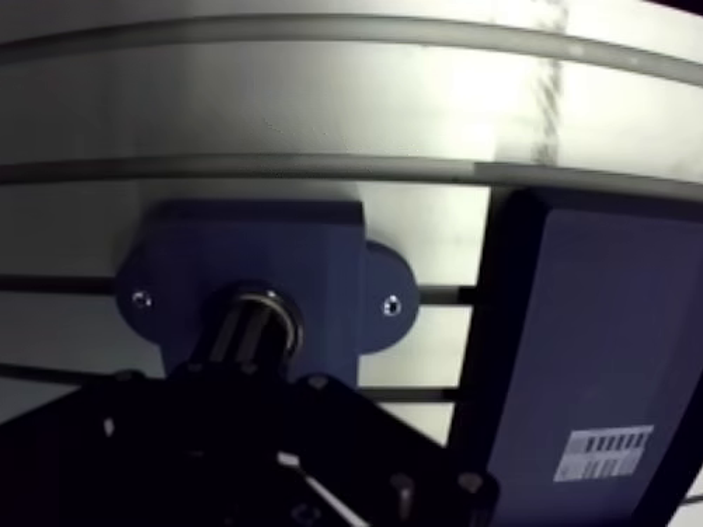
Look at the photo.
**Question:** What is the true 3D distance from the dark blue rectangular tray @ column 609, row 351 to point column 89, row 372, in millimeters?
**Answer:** ~239 mm

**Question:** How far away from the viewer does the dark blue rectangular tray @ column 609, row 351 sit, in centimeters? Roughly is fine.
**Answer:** It's about 22 cm away.

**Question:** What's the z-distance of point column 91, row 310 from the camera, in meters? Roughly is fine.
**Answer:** It's about 0.21 m away.

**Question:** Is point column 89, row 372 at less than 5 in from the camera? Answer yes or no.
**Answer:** No

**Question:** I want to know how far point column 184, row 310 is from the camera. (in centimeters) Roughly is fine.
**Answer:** Roughly 18 cm from the viewpoint.

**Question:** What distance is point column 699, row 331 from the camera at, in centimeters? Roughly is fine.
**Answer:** Somewhere near 21 cm.

